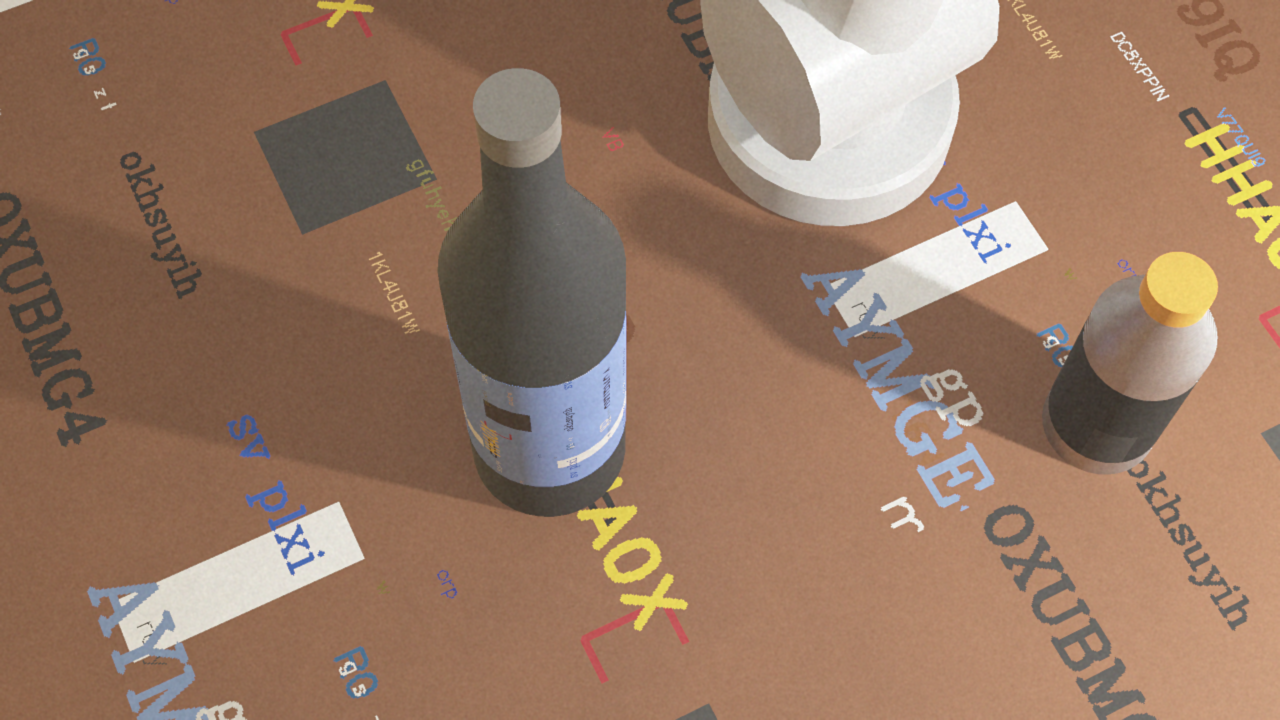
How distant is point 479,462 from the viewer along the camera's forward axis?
2.792ft

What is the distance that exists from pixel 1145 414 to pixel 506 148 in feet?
1.170

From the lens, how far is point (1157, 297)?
75.6 centimetres

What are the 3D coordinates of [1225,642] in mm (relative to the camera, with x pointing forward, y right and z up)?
(844, 278, -134)

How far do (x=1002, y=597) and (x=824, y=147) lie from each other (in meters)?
0.233

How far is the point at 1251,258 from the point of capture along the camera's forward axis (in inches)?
36.77

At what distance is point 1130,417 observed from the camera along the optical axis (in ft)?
2.684

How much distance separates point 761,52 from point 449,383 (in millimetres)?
226

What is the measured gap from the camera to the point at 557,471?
81.7cm

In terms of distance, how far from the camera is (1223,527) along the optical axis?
2.850ft

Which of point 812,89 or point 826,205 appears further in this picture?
point 826,205

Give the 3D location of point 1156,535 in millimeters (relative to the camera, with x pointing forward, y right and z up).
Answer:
(867, 252, -85)

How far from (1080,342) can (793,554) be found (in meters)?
0.169

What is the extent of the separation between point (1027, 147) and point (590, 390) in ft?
1.104

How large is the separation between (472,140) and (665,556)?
0.258 metres

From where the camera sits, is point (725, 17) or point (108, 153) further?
point (108, 153)

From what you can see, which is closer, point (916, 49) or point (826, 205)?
point (916, 49)

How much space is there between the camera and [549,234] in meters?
0.666

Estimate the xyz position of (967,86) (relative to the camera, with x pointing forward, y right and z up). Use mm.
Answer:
(979, 180, 151)

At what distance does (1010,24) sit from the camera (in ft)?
3.274

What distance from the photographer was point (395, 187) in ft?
3.111
